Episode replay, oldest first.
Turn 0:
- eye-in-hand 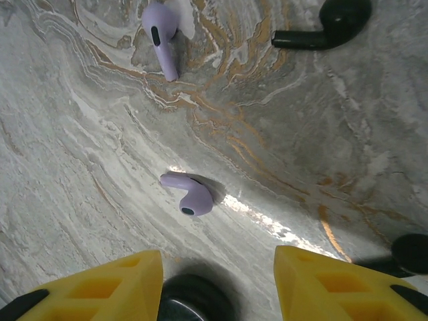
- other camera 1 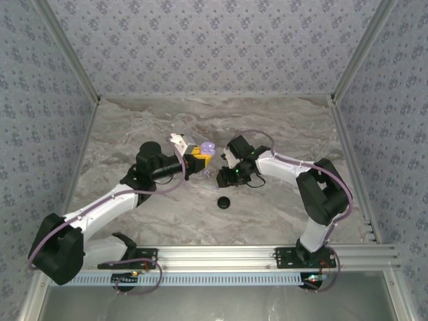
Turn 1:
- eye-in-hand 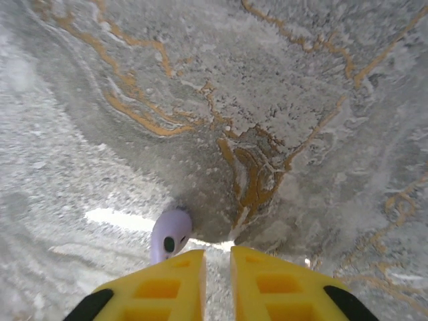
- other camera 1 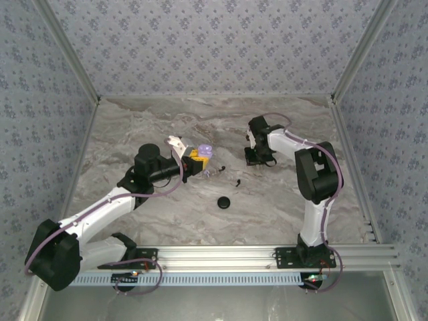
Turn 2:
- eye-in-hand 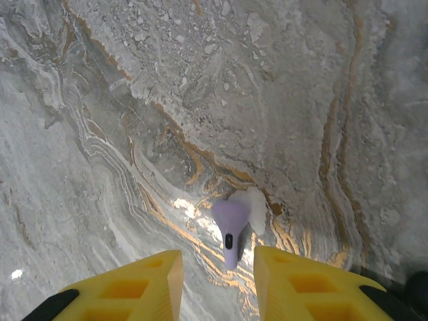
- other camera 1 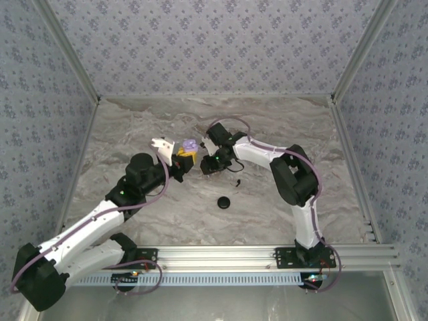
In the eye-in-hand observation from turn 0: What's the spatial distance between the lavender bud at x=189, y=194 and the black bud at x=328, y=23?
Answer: Roughly 8.8 cm in a straight line.
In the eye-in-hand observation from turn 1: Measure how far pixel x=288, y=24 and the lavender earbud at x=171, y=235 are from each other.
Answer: Straight line: 7.7 cm.
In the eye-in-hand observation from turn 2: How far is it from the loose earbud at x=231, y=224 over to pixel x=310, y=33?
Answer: Close to 8.1 cm.
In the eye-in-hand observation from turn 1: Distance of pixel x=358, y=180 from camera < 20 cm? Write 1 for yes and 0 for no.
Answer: 1
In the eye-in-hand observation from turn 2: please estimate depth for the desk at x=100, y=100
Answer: 14.2 cm or so.
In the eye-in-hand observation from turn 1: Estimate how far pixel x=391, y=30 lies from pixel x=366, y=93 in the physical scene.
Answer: It's about 1.8 cm.
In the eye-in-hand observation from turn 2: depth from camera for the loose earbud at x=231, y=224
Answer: Its depth is about 11.0 cm.
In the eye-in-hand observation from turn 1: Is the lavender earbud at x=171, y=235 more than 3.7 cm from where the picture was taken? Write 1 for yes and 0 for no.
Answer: 1
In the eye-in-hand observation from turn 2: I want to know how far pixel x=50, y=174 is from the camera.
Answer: About 16.6 cm.
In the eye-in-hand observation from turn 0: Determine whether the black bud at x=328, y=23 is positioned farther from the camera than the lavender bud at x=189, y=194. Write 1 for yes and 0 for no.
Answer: 0
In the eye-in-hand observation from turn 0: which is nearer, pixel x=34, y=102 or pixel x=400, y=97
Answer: Pixel x=400, y=97 is closest.
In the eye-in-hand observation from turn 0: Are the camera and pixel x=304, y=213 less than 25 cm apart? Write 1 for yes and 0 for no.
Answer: 1
